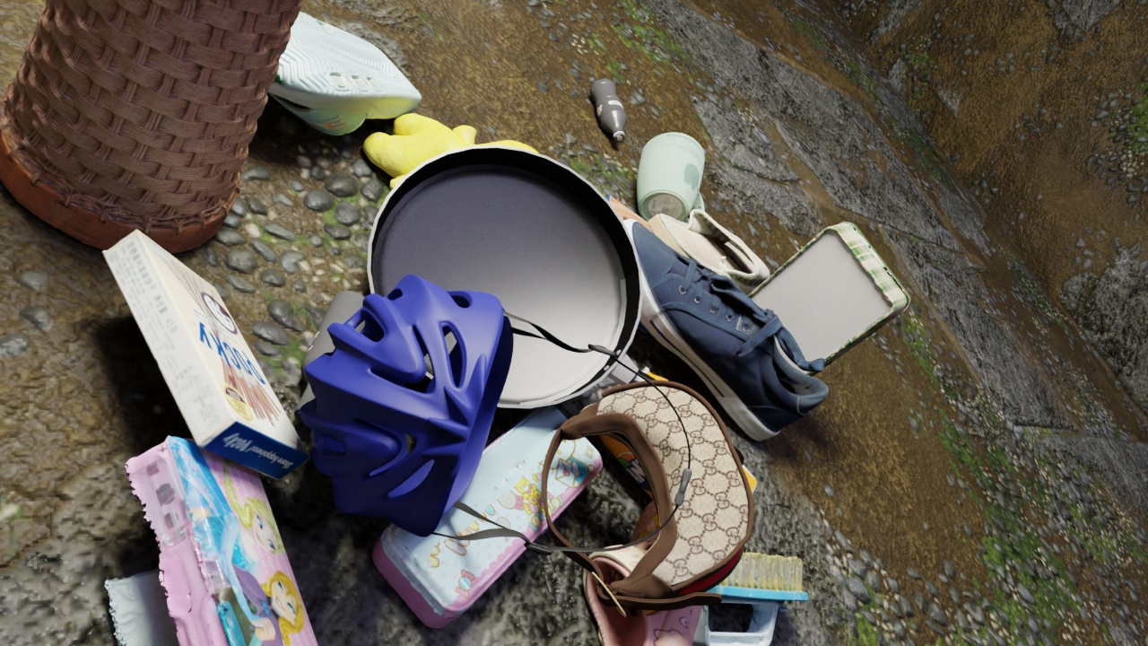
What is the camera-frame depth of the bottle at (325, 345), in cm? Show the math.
Edge pixels: (358, 292), (297, 409)
True size across the view ≈ 9.3 cm
Apparent size = √((358 - 297)² + (409 - 292)²) = 132 px
Focal length ≈ 820 px
Distance = focal length · true size / apparent size = 820 · 9.3 / 132 = 57.8 cm
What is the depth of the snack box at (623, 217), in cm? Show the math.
Edge pixels: (608, 198), (644, 304)
True size across the view ≈ 12.4 cm
Apparent size = √((644 - 608)² + (304 - 198)²) = 112 px
Distance = focal length · true size / apparent size = 820 · 12.4 / 112 = 90.8 cm
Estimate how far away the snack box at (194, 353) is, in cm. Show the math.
Edge pixels: (132, 231), (273, 478)
True size across the view ≈ 16.7 cm
Apparent size = √((273 - 132)² + (478 - 231)²) = 284 px
Distance = focal length · true size / apparent size = 820 · 16.7 / 284 = 48.2 cm
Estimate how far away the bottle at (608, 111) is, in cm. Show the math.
Edge pixels: (598, 79), (621, 142)
True size across the view ≈ 9.0 cm
Apparent size = √((621 - 598)² + (142 - 79)²) = 67 px
Distance = focal length · true size / apparent size = 820 · 9.0 / 67 = 110.1 cm
